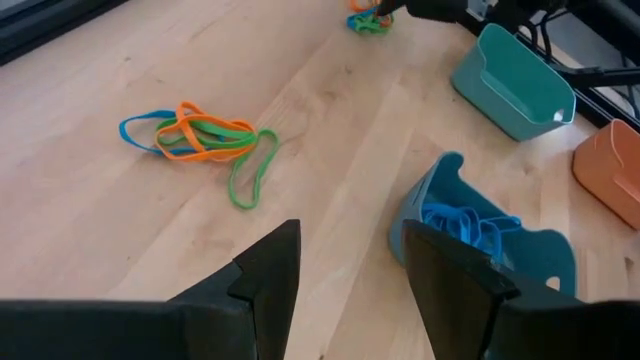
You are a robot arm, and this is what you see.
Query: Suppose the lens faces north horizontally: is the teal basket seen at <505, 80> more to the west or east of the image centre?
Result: east
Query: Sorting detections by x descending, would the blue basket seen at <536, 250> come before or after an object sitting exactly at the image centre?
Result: before
